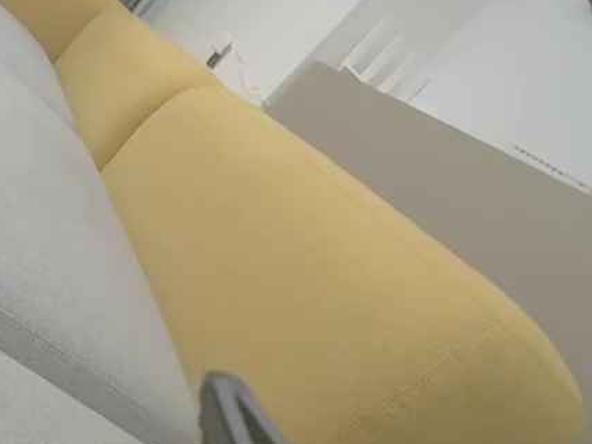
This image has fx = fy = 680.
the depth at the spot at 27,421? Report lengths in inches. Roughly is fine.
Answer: about 15 inches
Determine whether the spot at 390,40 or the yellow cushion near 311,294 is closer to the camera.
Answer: the yellow cushion near 311,294
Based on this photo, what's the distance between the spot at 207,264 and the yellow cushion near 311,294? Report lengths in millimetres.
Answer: about 242 millimetres
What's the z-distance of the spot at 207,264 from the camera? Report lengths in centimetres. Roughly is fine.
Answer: about 110 centimetres
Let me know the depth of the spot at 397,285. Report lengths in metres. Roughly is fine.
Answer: about 0.87 metres
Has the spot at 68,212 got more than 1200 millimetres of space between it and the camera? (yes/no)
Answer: no
